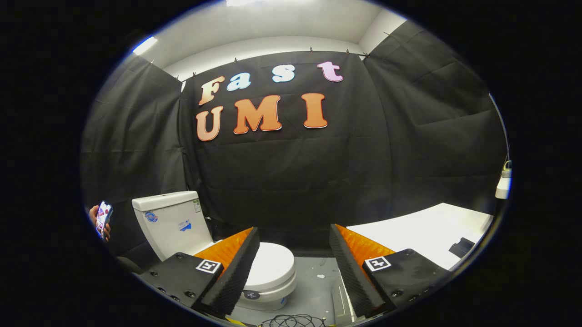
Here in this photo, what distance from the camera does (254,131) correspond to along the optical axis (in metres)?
1.150

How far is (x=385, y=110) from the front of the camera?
981mm

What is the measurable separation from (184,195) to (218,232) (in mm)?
1012

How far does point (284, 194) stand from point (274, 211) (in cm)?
19.3

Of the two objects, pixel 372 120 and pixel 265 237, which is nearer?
pixel 372 120

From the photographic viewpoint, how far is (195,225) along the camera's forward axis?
0.602 m

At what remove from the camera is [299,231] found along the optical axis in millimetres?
1147

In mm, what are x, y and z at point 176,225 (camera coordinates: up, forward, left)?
(-287, 463, 541)

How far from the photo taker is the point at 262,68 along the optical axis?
1120 mm

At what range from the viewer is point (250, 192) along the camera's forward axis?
46.88 inches

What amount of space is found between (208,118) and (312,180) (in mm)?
1222

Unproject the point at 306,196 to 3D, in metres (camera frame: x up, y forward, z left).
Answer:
(-0.234, 1.123, -0.084)

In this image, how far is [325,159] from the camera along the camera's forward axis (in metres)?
1.093

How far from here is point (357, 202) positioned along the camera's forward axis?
42.05 inches

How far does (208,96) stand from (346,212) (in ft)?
6.167

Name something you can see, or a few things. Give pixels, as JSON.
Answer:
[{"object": "grey floor", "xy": [313, 284]}, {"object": "phone", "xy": [103, 218]}, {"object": "white rectangular cistern", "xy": [173, 225]}, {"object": "white flat-topped counter", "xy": [423, 231]}]

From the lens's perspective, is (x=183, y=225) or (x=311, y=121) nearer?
(x=183, y=225)

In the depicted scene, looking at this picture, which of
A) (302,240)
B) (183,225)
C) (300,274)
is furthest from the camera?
(302,240)
